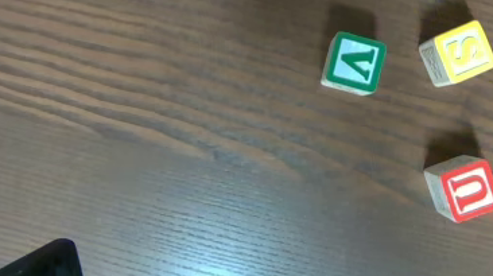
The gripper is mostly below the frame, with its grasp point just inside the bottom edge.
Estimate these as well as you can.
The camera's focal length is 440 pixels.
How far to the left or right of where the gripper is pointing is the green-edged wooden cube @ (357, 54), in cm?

Right: 4.1 centimeters

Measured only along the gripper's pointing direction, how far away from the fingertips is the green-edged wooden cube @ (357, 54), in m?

0.175 meters

